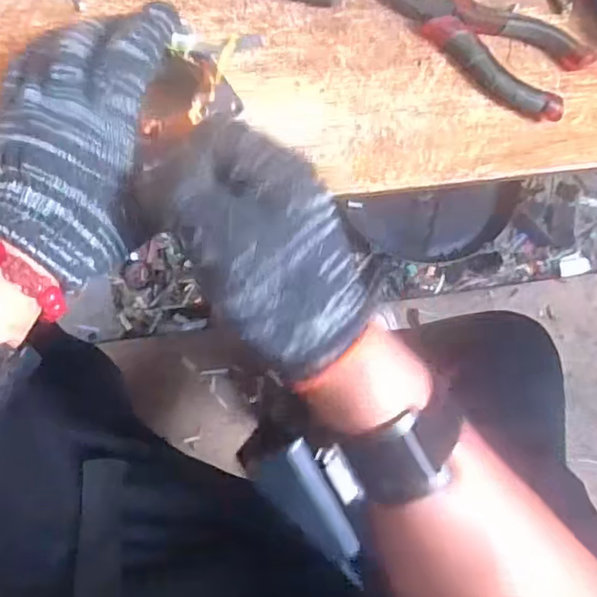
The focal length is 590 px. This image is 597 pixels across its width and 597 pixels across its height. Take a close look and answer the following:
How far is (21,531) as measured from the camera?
1.411ft

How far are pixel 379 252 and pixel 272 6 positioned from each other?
72.4 centimetres

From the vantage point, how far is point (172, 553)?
0.422 meters

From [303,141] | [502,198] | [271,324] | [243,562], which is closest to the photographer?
[271,324]

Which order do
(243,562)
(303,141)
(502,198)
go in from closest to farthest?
(303,141), (243,562), (502,198)

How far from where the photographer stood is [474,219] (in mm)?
1109

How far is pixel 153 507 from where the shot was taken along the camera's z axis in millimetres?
433

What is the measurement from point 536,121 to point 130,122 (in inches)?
9.74

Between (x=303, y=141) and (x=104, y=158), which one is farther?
(x=303, y=141)

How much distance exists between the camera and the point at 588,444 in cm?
111.4

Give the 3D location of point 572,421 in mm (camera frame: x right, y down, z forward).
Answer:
(456, 202, 1124)

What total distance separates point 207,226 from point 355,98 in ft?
0.550

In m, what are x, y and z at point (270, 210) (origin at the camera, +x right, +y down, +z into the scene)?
(-0.013, -0.039, 0.254)

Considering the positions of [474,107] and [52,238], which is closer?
[52,238]

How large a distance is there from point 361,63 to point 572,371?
3.006ft

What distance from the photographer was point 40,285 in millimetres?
275

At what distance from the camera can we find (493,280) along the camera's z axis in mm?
1139

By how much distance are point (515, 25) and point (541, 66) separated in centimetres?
3.1

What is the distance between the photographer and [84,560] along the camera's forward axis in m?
0.412

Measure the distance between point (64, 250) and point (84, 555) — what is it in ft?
0.791

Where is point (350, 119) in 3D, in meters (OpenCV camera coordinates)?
(0.030, -0.111, 0.364)

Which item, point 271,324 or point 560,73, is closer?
point 271,324

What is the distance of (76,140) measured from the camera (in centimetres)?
27.3
